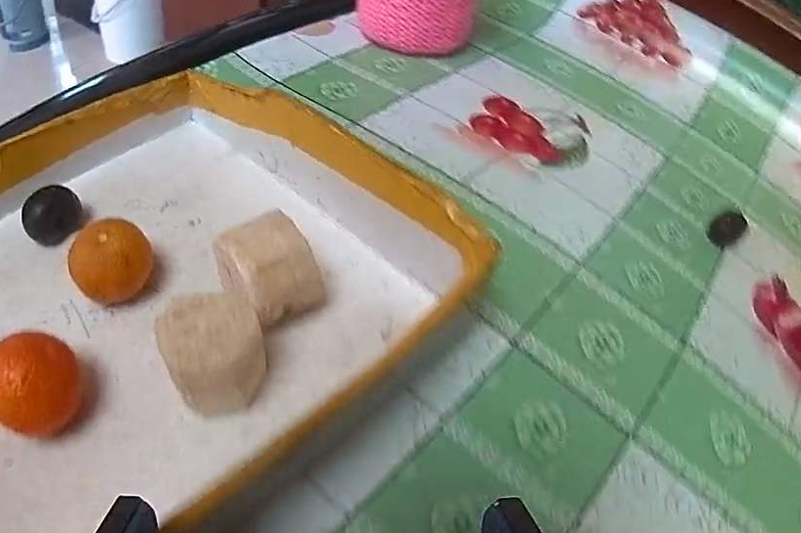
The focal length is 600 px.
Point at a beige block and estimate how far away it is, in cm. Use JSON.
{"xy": [267, 264], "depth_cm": 19.3}
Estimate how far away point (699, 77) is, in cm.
33.9
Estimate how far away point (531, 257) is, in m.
0.245
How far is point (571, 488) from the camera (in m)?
0.185
